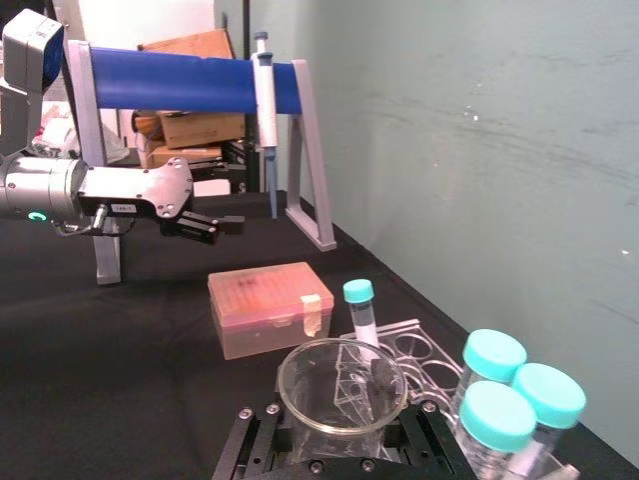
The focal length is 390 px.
point (331, 61) depth (meters) ... 1.176
estimated depth of point (265, 147) (meters) ... 0.545
point (380, 358) z distance from camera (meters) ... 0.147
point (443, 242) depth beyond point (486, 410) (meters) ... 0.660
viewer distance to point (510, 36) (meters) ... 0.649
